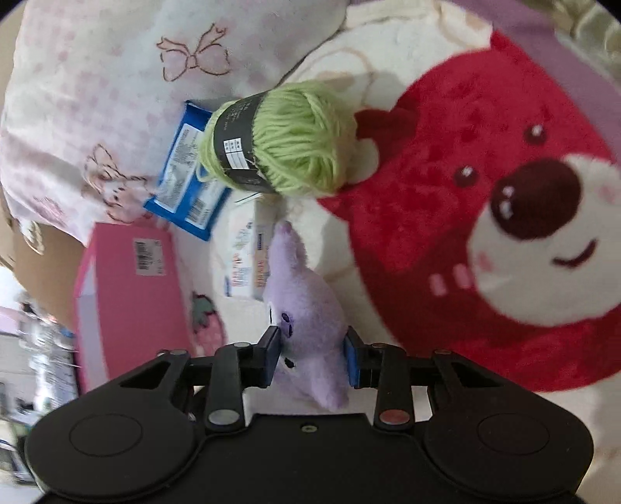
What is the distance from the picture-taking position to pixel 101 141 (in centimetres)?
25.8

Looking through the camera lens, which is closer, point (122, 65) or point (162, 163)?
point (122, 65)

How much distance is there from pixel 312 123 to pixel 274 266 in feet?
0.252

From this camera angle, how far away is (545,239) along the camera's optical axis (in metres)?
0.101

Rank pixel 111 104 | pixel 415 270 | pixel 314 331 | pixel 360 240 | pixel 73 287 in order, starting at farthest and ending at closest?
pixel 73 287 > pixel 111 104 > pixel 360 240 > pixel 415 270 > pixel 314 331

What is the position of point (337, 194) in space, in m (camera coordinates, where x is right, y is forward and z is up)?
(0.019, 0.188, 0.049)

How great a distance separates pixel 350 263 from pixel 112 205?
0.325 metres

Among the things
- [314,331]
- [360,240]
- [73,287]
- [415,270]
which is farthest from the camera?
[73,287]

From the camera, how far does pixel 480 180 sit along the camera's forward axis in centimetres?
12.4

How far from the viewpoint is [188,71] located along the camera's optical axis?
19.7cm

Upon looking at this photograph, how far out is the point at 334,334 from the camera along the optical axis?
0.413 ft

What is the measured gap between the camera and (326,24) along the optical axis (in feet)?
0.591

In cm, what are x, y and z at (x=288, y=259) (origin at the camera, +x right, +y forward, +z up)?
(-1.0, 14.2, 0.4)

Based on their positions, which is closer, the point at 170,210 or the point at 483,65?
the point at 483,65

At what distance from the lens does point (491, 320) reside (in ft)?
0.391

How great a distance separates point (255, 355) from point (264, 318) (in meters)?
0.129

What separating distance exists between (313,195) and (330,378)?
0.368 ft

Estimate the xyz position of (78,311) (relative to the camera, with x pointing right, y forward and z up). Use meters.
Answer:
(-0.445, 0.425, -0.085)

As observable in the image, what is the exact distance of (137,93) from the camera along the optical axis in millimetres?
213

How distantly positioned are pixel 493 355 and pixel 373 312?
75 millimetres

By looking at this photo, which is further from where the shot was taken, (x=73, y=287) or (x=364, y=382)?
(x=73, y=287)

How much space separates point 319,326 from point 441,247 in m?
0.075

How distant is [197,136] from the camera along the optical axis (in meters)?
0.237
